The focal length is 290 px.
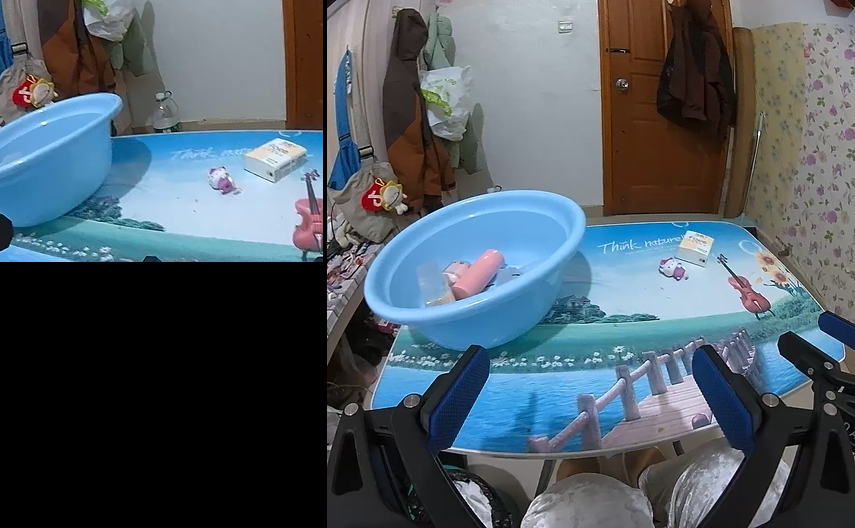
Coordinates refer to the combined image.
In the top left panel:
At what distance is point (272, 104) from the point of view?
1.55m

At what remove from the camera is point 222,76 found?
1.59 metres

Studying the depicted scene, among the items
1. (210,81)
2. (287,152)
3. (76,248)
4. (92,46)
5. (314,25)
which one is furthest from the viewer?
(210,81)

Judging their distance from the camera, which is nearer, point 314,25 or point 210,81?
point 314,25

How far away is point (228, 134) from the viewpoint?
1.409ft

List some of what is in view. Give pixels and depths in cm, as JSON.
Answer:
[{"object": "yellow-white box", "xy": [275, 158], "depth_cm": 29.3}, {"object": "light blue basin", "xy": [22, 188], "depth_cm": 26.0}]

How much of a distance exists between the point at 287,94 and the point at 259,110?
0.20 meters

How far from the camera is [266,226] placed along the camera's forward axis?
22.7 cm

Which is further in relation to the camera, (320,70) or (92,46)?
(320,70)

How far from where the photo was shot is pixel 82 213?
12.37 inches

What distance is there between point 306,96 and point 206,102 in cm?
58.9

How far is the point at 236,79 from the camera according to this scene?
157.1cm

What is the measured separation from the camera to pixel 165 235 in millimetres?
248

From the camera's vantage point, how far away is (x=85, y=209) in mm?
319

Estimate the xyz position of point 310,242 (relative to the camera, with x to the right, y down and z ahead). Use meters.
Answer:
(0.121, 0.091, 0.196)

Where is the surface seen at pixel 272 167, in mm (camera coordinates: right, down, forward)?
(117, 37, 282)

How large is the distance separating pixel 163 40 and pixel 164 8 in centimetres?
19.7

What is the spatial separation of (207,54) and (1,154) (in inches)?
53.08
